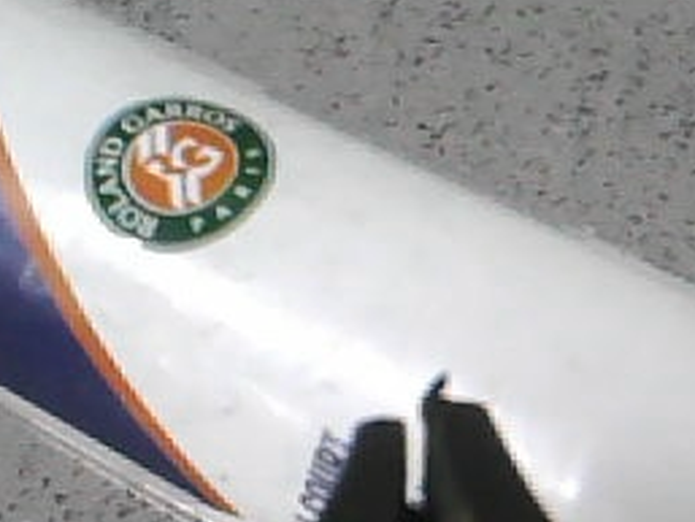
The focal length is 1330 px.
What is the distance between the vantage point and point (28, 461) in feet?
0.915

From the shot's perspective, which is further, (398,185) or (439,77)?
(439,77)

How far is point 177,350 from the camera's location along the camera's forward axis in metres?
0.206

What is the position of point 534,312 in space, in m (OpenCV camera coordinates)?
(0.028, 0.008, 0.197)

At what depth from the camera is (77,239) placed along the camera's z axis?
8.30 inches

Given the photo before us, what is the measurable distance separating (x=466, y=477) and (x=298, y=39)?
0.719 ft

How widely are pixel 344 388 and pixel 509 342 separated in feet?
0.083

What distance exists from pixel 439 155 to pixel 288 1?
0.180 ft

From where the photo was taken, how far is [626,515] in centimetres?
18.6

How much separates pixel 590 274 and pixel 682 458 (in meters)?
0.031

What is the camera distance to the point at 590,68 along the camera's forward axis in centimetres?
29.6

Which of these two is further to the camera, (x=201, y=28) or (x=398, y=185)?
(x=201, y=28)

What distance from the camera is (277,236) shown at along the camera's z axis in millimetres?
206

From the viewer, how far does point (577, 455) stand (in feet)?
0.620

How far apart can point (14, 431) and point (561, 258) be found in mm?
131

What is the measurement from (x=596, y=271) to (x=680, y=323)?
0.015 m

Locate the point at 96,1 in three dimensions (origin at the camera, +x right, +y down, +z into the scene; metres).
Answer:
(-0.060, -0.062, 0.318)

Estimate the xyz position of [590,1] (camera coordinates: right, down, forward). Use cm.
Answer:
(5.6, -6.0, 30.2)

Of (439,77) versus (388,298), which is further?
(439,77)

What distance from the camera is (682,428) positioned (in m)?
0.188

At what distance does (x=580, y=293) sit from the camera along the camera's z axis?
0.200 m
